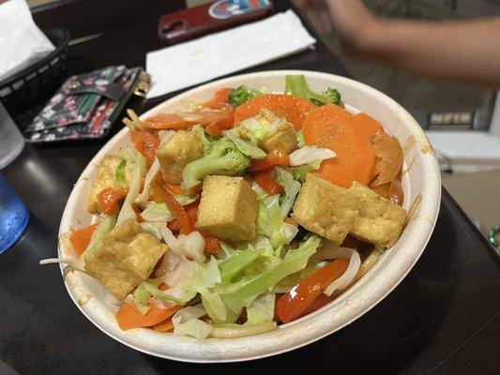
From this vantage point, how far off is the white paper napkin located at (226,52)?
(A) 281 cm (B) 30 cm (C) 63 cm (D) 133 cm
(C)
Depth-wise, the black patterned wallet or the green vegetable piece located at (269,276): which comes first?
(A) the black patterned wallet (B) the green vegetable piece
(B)
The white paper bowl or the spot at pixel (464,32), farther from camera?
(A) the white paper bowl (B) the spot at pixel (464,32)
(B)
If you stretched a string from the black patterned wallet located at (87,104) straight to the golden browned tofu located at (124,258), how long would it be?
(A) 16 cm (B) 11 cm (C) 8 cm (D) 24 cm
(D)
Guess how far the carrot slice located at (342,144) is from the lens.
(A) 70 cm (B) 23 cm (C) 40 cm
(C)
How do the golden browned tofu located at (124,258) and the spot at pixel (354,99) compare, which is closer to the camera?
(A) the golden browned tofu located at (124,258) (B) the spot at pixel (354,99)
(A)
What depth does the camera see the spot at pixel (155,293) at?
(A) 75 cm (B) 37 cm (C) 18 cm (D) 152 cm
(B)
